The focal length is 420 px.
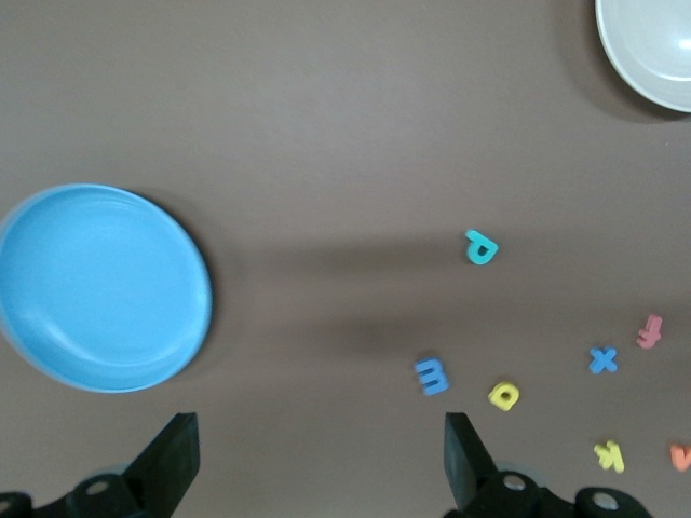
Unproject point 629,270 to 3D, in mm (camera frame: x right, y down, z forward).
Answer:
(269, 6, 397)

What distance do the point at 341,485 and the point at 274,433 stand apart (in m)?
0.09

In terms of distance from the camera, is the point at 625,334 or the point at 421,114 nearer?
the point at 421,114

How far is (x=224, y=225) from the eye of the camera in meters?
0.39

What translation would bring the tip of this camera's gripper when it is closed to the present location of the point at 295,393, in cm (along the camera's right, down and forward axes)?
(-4.4, 7.0, 26.1)

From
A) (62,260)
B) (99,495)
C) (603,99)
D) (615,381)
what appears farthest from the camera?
(615,381)

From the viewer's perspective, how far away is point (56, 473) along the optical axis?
44.7 centimetres

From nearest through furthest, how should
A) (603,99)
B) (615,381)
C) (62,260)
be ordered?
(603,99)
(62,260)
(615,381)

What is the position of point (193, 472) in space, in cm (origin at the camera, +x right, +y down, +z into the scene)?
(-5.4, 7.3, 14.4)

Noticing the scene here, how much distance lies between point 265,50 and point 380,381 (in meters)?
0.33

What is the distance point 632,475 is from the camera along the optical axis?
1.460ft

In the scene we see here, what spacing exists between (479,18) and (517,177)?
0.454ft

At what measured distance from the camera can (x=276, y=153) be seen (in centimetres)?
37.5

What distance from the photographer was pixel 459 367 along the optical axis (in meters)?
0.42

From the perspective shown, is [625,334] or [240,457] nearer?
[625,334]

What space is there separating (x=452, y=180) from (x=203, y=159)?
227mm

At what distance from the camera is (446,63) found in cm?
35.8

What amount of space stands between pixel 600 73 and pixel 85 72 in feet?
1.47

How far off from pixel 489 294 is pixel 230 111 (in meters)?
0.29

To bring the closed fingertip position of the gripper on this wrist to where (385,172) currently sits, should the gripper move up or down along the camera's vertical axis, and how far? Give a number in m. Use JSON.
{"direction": "up", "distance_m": 0.145}

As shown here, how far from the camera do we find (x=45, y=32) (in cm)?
35.5

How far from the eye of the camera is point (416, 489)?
1.473 ft

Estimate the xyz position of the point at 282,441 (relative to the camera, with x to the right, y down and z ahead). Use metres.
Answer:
(-0.070, 0.187, 0.437)

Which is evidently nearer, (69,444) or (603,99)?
(603,99)

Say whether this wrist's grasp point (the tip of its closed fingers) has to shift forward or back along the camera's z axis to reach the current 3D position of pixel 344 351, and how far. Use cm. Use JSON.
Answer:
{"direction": "forward", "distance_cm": 25.1}

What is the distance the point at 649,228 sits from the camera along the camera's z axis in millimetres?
388

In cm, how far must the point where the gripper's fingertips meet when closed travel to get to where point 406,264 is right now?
24.9
